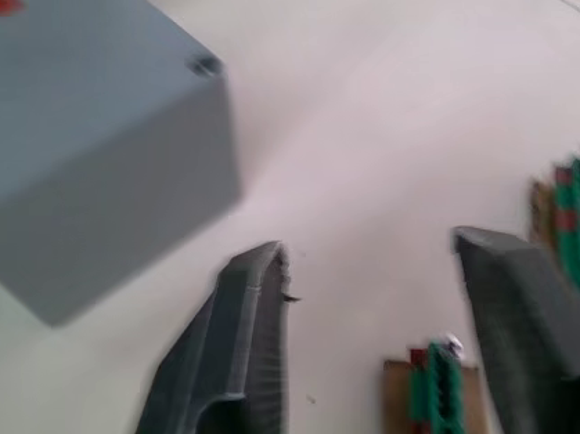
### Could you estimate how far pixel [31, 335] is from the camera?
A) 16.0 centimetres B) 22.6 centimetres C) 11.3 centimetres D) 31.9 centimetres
A

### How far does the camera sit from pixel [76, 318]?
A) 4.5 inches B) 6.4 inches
B

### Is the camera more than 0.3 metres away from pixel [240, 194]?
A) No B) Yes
A

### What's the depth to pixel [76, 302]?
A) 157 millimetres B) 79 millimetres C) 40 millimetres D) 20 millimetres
A

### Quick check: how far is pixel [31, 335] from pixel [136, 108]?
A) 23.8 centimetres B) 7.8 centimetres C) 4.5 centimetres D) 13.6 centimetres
B

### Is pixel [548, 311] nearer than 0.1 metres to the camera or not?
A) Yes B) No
A

